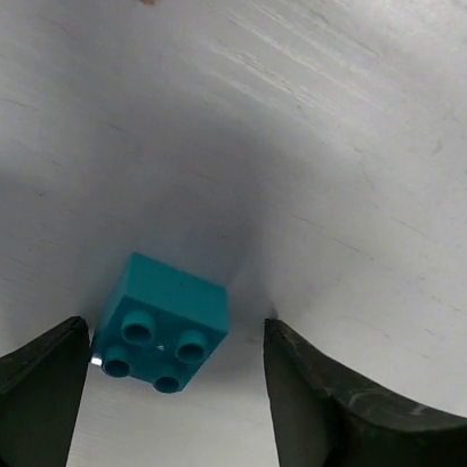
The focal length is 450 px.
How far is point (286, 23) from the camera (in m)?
0.09
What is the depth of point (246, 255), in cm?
12.9
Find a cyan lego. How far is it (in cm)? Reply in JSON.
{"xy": [164, 320], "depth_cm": 12.0}
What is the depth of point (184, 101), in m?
0.10
